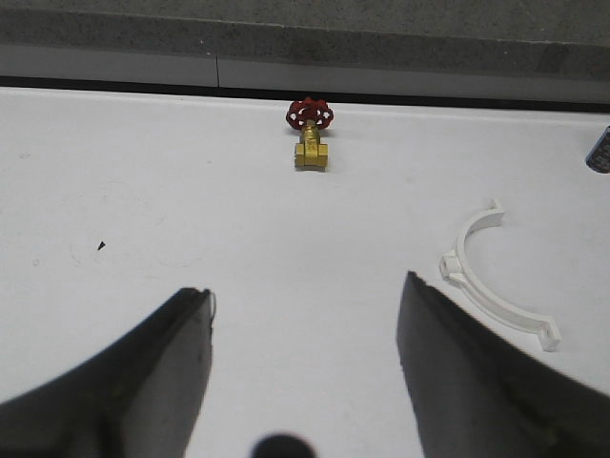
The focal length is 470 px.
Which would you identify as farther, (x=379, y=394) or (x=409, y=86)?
(x=409, y=86)

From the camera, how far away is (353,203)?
467 millimetres

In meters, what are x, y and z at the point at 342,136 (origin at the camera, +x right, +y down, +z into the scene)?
(0.042, -0.081, 0.536)

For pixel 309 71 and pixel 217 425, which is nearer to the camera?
pixel 217 425

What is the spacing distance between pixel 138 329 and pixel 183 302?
0.014m

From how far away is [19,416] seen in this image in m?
0.064

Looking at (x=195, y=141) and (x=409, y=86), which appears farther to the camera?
(x=409, y=86)

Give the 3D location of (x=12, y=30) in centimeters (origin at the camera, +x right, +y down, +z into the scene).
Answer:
(-31.1, -18.8, 49.9)

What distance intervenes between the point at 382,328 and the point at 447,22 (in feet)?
1.167

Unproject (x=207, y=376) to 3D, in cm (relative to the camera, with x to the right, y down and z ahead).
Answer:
(-2.4, 4.1, 11.4)

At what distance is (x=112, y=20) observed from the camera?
1.610 feet

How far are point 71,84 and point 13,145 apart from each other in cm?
11.1

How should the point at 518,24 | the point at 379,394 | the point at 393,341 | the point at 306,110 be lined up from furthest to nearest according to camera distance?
the point at 518,24 → the point at 306,110 → the point at 393,341 → the point at 379,394

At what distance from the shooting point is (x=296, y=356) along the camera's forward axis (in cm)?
35.5

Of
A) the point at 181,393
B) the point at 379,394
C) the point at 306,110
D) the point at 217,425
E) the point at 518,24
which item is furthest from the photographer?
the point at 518,24

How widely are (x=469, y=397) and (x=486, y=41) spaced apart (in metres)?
0.509

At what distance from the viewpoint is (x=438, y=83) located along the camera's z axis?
0.568 m

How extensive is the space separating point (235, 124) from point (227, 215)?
0.137 metres

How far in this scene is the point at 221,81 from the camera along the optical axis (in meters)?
0.561

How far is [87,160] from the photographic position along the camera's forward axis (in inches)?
18.85

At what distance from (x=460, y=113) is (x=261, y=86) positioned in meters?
0.248

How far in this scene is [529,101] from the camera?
592 millimetres

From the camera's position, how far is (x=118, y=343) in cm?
8.7
